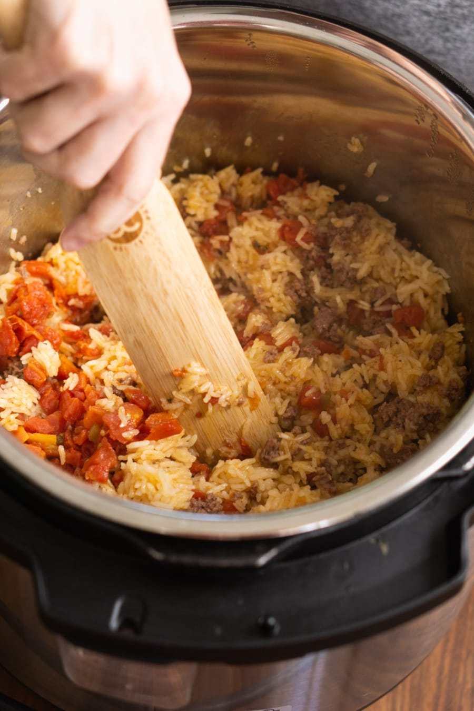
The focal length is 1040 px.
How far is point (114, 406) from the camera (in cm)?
43.3
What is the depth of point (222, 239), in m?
0.502
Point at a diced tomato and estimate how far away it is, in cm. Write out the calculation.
Location: (30, 303)
Edge pixels: (7, 302), (52, 304)
Size in pixels = √((52 - 7)² + (304 - 302)²) = 45 px
Physical size ≈ 2.0 cm
Depth = focal length · physical size / size in pixels = 1040 · 2.0 / 45 = 46.2 cm
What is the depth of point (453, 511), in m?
0.353
